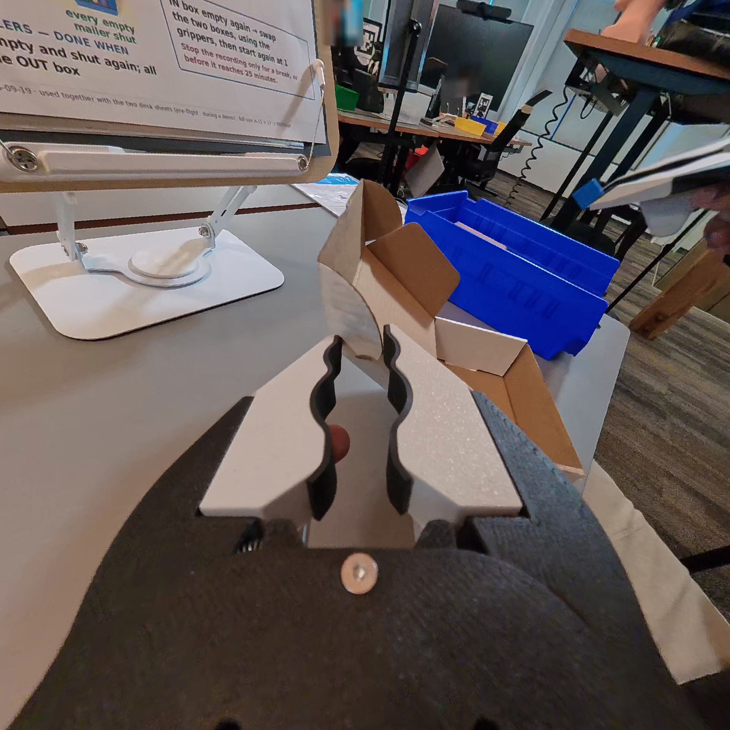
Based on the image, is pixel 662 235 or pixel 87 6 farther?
pixel 662 235

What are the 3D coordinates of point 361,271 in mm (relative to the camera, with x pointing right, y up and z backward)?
(-3, 72, -235)

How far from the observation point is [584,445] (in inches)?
12.55

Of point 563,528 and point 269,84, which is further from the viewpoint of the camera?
point 269,84

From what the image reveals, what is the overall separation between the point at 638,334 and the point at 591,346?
8.492 feet

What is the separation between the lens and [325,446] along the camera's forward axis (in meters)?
0.078

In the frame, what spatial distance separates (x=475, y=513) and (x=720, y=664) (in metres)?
0.403

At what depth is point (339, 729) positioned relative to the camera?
0.036 m

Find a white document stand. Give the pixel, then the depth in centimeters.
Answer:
(150, 276), 32.2 centimeters

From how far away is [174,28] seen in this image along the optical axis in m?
0.198

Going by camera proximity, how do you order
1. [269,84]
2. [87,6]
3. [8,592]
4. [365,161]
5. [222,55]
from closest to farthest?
[8,592] < [87,6] < [222,55] < [269,84] < [365,161]

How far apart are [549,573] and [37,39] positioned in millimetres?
306

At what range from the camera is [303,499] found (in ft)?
0.223

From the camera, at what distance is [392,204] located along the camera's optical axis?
244mm

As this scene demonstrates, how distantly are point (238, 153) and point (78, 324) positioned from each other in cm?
19.9

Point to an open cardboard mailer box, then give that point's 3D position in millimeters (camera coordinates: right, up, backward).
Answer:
(521,399), at (156, -34, -305)

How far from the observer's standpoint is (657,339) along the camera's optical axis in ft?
7.796

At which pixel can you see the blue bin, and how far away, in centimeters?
(533, 284), 37.5 centimeters

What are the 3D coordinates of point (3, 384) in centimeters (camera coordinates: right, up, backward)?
(-25.5, -1.4, -21.6)

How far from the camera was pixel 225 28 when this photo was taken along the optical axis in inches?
8.67
